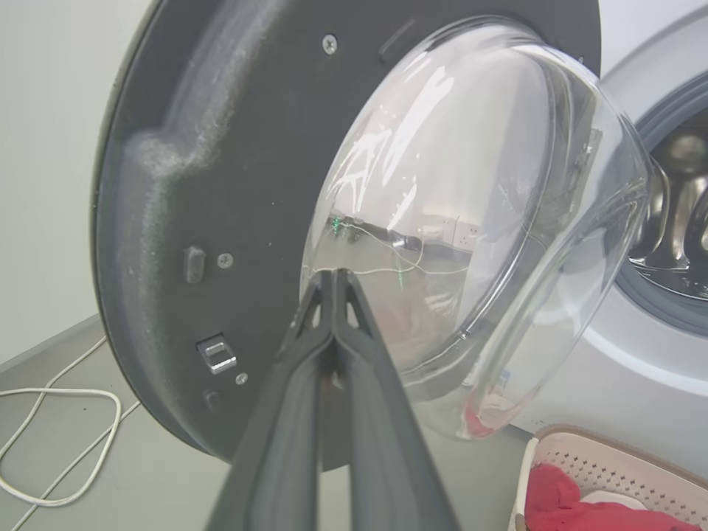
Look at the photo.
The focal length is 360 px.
Operator: Find the depth of point 636,436.
1. 26 centimetres 2. 54 centimetres
Robot: 2. 54 centimetres
Operator: Roughly how far is point 636,436 from point 588,453 in the actual scene?
1. 2 centimetres 2. 6 centimetres 3. 3 centimetres 4. 9 centimetres
Robot: 4. 9 centimetres
Operator: Work out how far point 102,361 is from the camera's viewpoint.
1. 80 centimetres 2. 38 centimetres
Robot: 1. 80 centimetres
